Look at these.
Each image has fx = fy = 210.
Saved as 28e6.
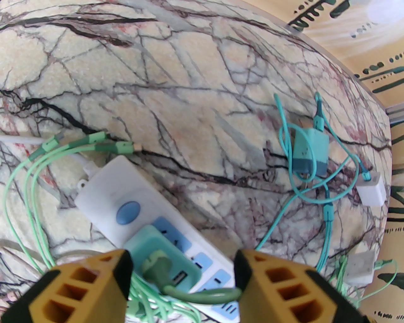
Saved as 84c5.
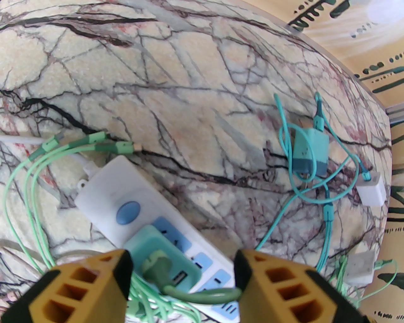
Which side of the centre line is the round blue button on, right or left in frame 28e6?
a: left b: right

a: left

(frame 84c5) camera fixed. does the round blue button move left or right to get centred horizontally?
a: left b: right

b: right

